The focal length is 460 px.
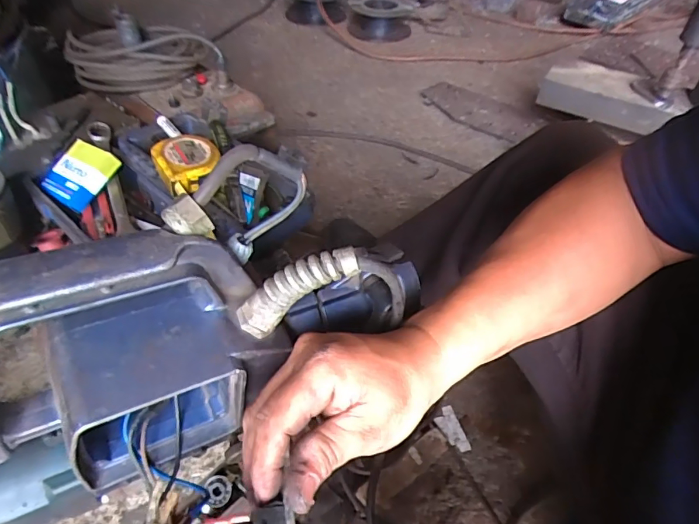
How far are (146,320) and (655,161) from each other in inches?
13.75

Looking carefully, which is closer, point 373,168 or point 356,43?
point 373,168

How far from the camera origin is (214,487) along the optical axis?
0.413 meters

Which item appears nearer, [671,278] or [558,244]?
[558,244]

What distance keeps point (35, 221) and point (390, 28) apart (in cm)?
150.5

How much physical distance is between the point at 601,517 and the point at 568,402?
0.096 metres

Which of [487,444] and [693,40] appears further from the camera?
[693,40]

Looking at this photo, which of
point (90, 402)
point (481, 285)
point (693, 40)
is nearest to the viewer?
point (90, 402)

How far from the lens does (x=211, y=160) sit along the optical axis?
0.546m

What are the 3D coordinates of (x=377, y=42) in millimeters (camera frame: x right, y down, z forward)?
(104, -825, 1746)

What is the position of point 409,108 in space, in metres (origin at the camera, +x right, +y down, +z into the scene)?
(0.186, -0.476, 1.440)

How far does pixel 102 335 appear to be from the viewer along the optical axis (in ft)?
0.864

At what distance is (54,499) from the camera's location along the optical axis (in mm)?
321

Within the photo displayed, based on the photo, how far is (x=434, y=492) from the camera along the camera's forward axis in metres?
0.701

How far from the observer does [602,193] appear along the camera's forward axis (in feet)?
1.109

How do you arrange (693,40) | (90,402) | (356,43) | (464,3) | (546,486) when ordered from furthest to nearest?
1. (464,3)
2. (356,43)
3. (693,40)
4. (546,486)
5. (90,402)

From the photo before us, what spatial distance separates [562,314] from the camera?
334 mm

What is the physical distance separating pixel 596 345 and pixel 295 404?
12.29 inches

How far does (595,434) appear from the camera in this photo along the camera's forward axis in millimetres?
409

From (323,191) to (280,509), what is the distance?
932 millimetres

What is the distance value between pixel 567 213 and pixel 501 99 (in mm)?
1282

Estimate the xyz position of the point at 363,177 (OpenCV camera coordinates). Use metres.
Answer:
(0.035, -0.217, 1.191)

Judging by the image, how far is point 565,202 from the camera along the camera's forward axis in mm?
347
